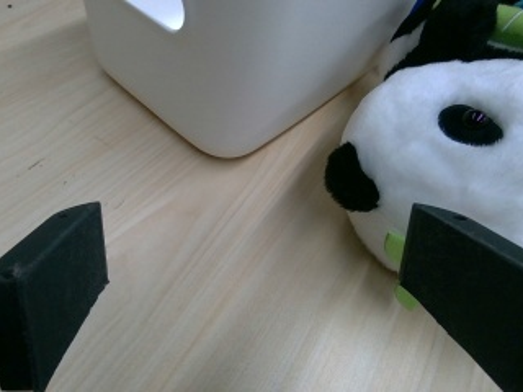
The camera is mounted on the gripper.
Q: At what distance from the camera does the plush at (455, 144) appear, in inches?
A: 6.3 in
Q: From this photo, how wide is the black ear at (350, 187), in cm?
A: 1.9 cm
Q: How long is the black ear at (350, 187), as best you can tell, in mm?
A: 37 mm
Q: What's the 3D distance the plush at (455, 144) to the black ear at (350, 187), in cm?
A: 4.9 cm
